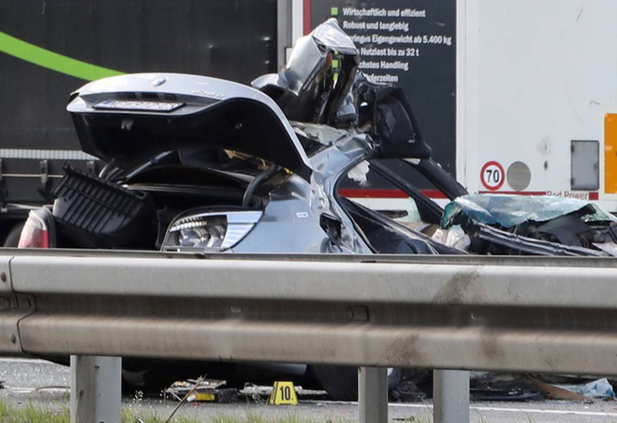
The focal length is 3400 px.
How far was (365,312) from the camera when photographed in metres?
10.7

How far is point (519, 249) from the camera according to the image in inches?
681

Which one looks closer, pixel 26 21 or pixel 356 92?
pixel 356 92

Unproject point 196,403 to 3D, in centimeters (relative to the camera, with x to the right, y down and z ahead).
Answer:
(-58, 99, 1761)

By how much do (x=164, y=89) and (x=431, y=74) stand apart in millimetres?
9441

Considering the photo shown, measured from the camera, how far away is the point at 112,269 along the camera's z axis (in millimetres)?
11198

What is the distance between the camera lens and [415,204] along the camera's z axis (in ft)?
66.1

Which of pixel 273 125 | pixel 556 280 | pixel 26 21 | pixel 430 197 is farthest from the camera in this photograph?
pixel 26 21

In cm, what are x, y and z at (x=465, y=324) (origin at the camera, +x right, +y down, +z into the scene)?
(48, 34, 1037)

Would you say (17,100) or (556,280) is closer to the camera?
(556,280)

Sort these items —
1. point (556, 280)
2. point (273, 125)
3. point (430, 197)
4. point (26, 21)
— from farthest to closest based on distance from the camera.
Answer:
point (26, 21), point (430, 197), point (273, 125), point (556, 280)

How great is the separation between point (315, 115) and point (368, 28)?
7435 millimetres

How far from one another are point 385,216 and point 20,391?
2.31 meters

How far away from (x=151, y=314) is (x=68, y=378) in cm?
975

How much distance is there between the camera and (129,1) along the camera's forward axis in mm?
27507

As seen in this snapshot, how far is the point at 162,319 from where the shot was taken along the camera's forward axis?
11080 mm

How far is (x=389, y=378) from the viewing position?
1759cm

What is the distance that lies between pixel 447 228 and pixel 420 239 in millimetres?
634

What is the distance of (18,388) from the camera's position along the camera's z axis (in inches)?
763

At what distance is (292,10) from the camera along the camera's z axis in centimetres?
2555

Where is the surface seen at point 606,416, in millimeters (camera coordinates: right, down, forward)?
(1477, 1015, 16806)

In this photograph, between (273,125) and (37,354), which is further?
(273,125)

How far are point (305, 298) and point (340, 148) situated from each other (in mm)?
7238
